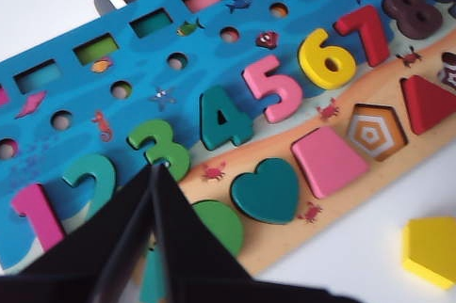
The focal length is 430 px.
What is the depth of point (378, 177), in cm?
23.7
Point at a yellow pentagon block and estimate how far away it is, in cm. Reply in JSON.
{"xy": [436, 248], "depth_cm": 22.9}
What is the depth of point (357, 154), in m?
0.23
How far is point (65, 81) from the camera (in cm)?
24.3
